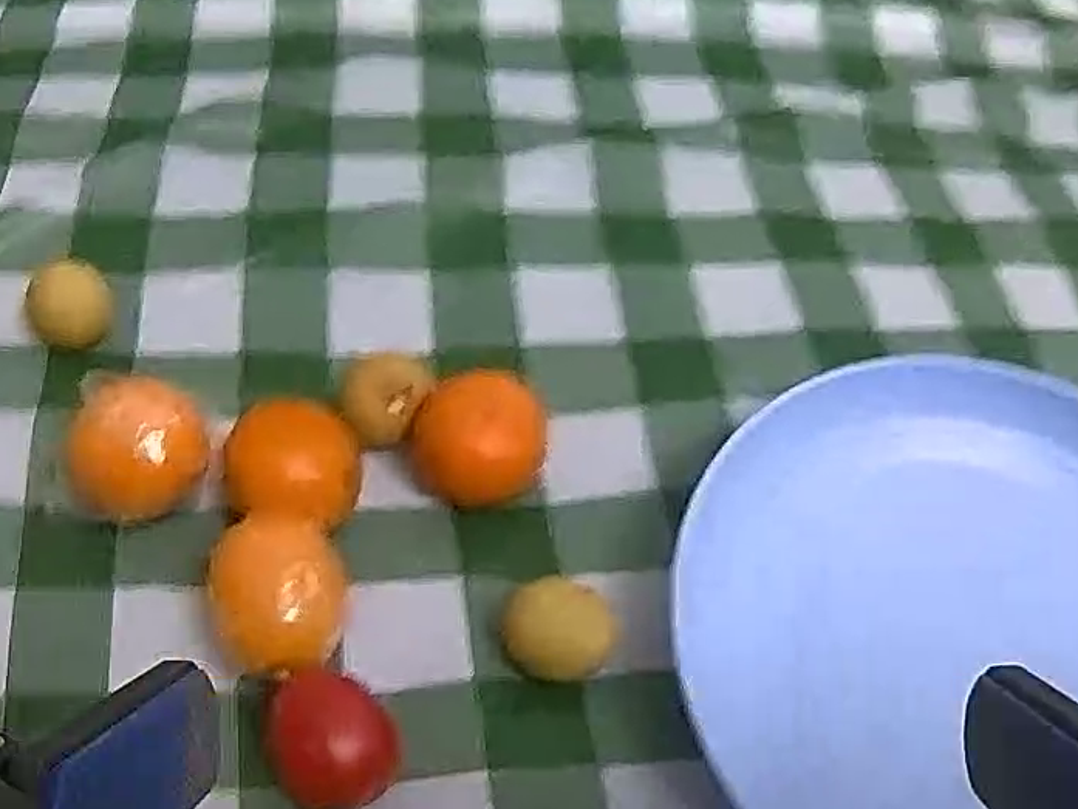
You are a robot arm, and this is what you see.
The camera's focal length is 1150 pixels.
Suppose this photo were printed on window glass so it reads correctly from indoors. Seen from indoors, is the red tomato at pixel <334, 743> to the left or right of the yellow fruit at pixel <557, 624>?
Left
If a robot asked for the leftmost of the red tomato at pixel <334, 743> and the yellow fruit at pixel <557, 624> picked the red tomato at pixel <334, 743>, did it make a mistake?
No
